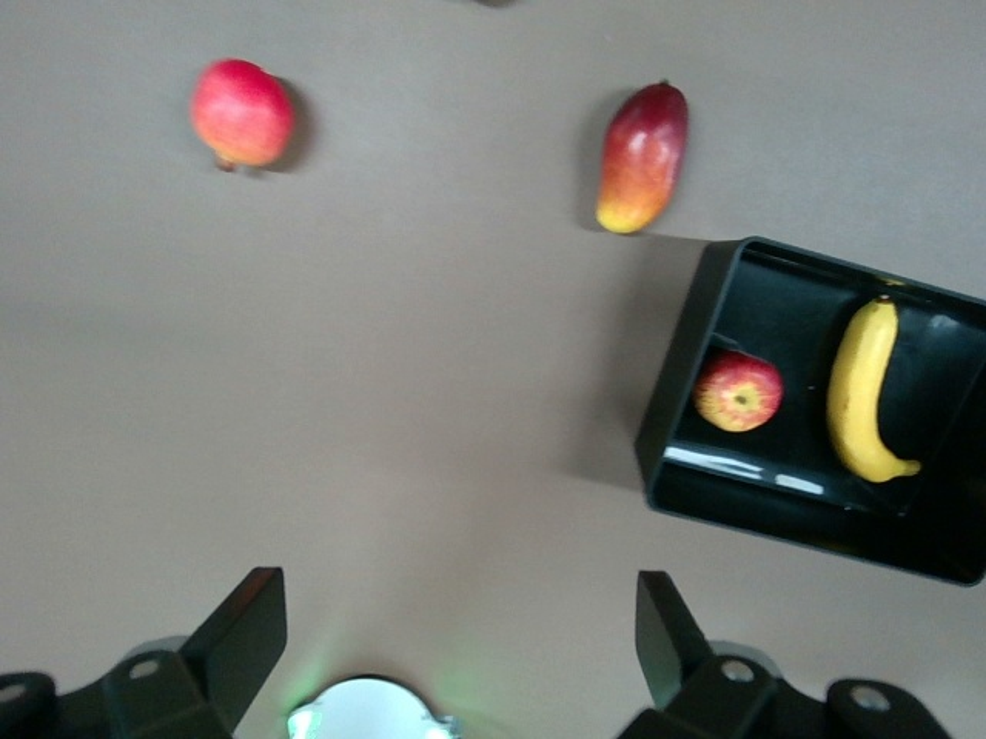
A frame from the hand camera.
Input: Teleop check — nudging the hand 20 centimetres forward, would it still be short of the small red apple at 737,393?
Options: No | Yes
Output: Yes
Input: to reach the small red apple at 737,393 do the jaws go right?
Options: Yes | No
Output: Yes
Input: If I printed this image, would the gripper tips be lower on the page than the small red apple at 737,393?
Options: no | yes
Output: yes
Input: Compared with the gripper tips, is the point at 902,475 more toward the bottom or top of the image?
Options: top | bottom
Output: top
